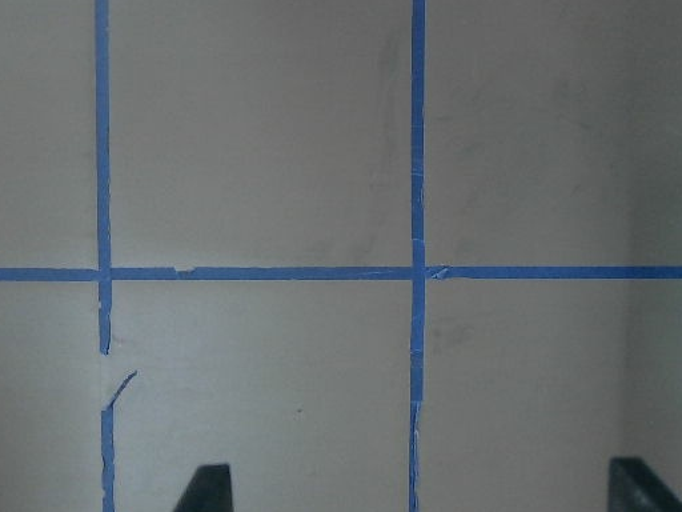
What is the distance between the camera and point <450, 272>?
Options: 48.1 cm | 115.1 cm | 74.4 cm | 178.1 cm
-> 48.1 cm
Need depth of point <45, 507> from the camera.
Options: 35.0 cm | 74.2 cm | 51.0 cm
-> 51.0 cm
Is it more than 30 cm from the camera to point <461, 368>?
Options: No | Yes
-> Yes
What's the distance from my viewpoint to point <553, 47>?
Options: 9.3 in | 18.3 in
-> 18.3 in
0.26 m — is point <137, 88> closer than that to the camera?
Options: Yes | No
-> No
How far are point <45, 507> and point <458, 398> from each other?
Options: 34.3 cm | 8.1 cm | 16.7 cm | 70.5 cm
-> 34.3 cm
